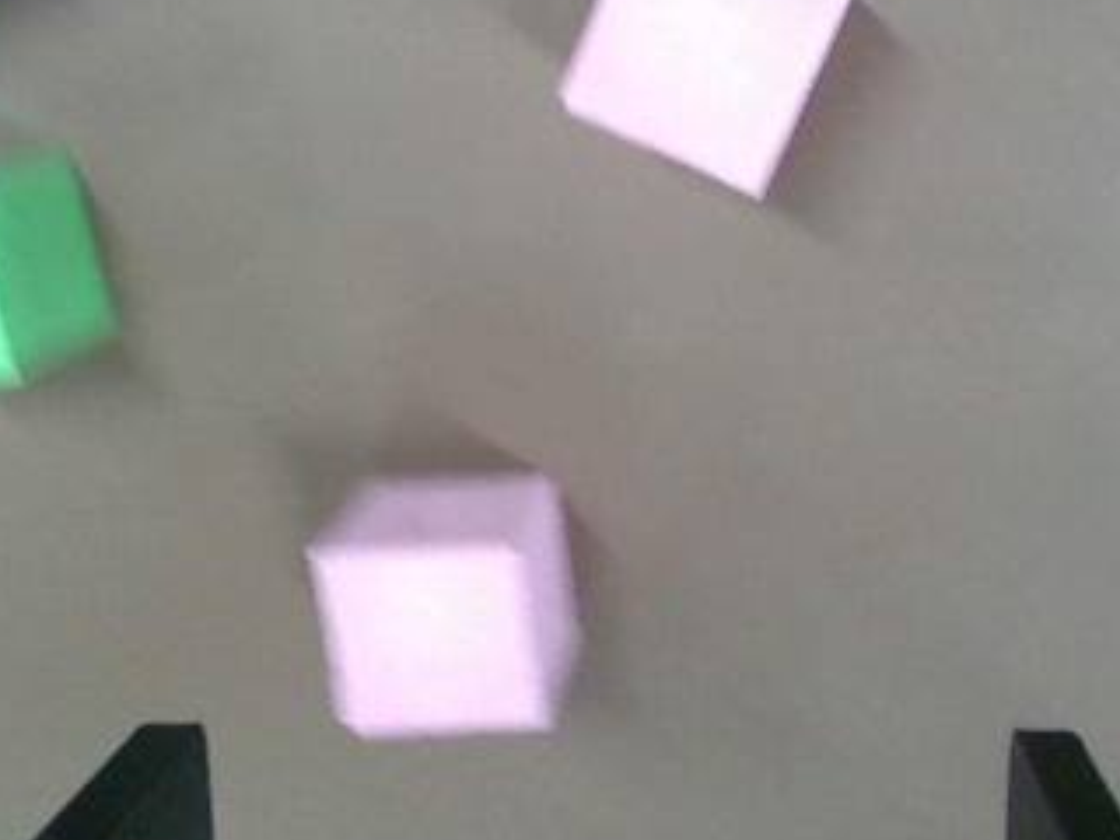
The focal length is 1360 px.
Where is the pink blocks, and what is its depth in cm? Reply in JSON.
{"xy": [446, 600], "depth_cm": 41.0}
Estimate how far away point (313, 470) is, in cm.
47.1
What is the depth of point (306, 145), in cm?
44.4
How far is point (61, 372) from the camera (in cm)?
47.2
